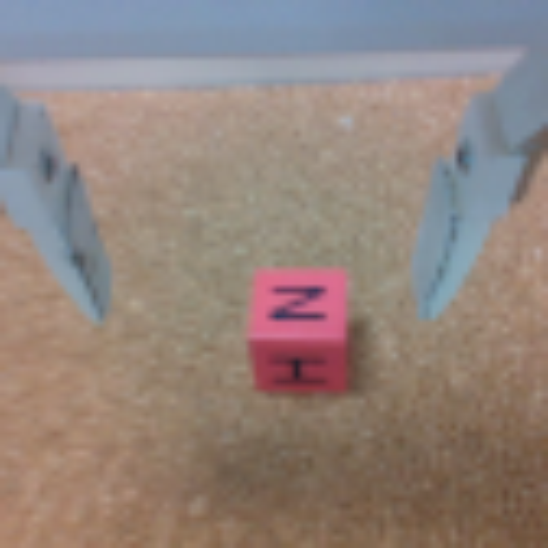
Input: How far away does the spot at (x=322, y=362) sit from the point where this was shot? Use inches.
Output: Roughly 9.7 in.
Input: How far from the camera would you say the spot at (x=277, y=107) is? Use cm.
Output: 38.1 cm, roughly.
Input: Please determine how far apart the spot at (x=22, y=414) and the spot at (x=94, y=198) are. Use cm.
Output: They're about 11.9 cm apart.
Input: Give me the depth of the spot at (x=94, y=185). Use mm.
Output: Roughly 348 mm.
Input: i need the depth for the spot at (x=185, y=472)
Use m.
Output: Around 0.248 m.
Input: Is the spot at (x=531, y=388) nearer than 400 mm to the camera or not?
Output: yes
